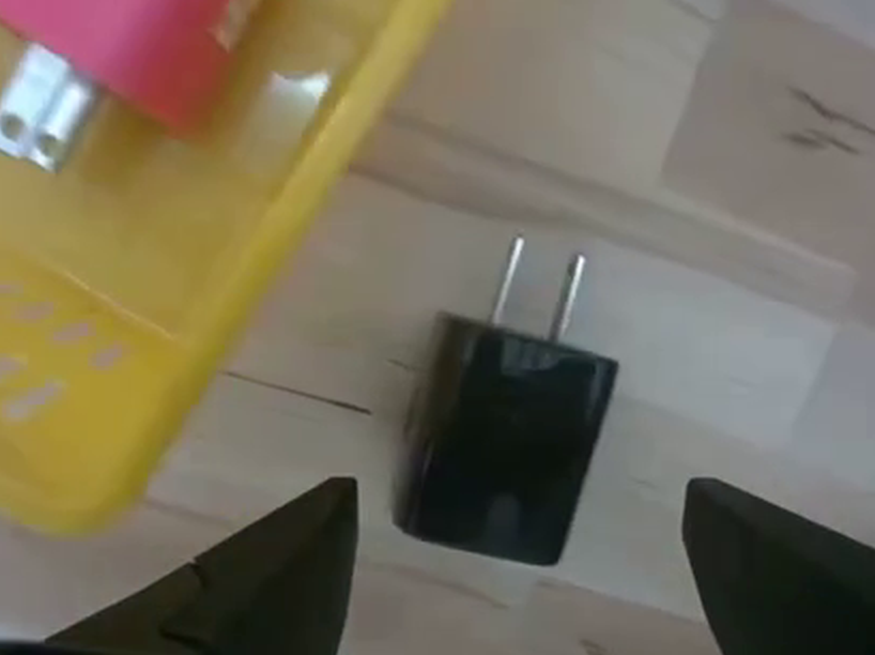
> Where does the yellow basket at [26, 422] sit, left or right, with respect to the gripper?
Left, that's it.
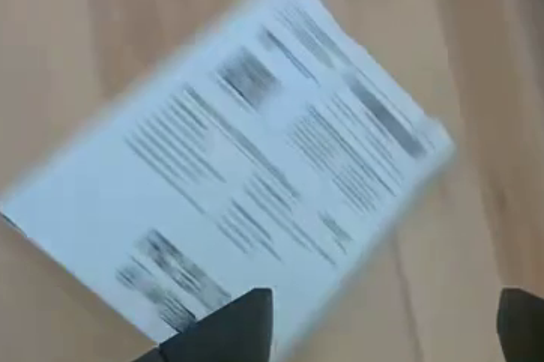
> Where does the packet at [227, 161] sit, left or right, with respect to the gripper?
Left, that's it.
